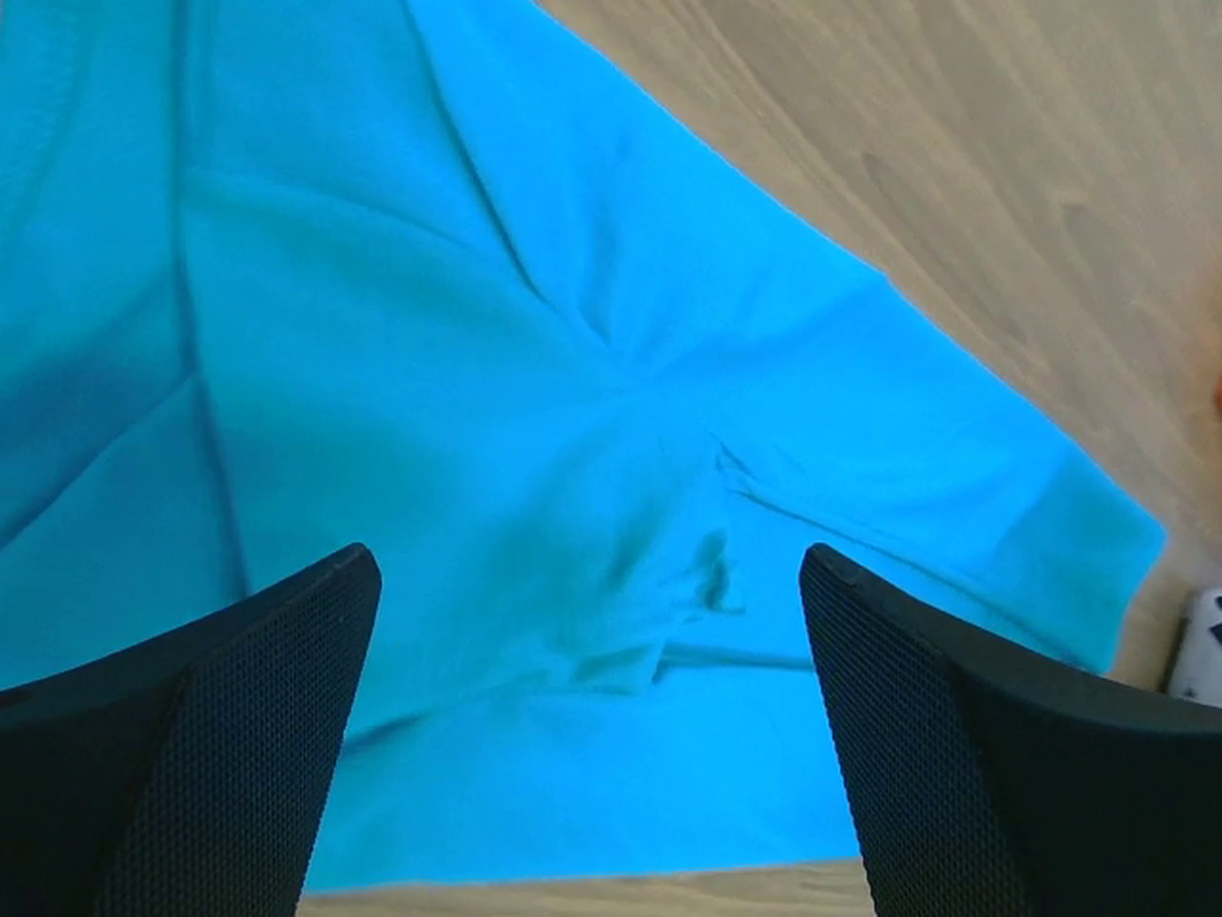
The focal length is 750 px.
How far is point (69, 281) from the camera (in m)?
0.156
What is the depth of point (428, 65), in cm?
18.9
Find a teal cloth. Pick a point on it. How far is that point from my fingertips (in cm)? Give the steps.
Where the fingertips would meet: at (584, 562), depth: about 14.9 cm
Teal cloth: at (375, 272), depth: about 19.0 cm
Ahead = object depth - fingertip depth = 19.0 - 14.9 = 4.1 cm
Right of the fingertips: about -5.5 cm
Down from the fingertips: about -6.9 cm
Straight-line distance = sqrt(ahead^2 + right^2 + down^2) = sqrt(4.1^2 + (-5.5)^2 + (-6.9)^2) = 9.7 cm
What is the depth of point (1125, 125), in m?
0.393
